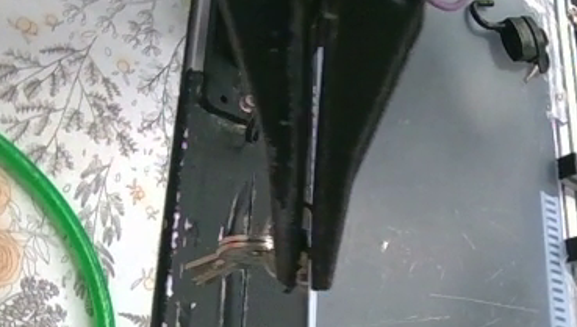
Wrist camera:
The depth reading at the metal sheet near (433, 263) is 0.633 m.
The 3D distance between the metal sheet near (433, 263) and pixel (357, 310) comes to 0.118 m.
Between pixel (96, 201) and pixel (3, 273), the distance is 0.077 m.
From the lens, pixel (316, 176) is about 0.147 m away.
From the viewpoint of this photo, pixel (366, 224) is 0.596 m away.
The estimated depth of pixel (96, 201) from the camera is 0.456 m.
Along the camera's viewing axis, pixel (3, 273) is 0.404 m out.
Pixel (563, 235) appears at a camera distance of 0.793 m.
